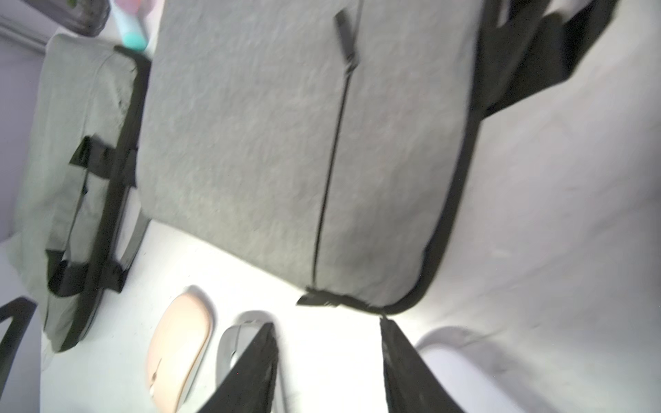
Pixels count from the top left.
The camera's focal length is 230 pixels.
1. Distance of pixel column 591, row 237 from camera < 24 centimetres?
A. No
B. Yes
B. Yes
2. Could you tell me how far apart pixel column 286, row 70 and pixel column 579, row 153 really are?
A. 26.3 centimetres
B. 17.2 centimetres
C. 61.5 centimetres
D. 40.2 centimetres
B. 17.2 centimetres
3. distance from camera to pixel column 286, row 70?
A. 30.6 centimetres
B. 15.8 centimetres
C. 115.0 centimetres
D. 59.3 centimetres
B. 15.8 centimetres
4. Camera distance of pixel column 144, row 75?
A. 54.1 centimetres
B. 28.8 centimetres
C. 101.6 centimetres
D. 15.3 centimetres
B. 28.8 centimetres
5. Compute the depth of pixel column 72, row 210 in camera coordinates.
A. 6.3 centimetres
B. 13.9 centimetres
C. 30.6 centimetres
C. 30.6 centimetres
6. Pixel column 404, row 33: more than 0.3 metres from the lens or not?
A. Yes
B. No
B. No
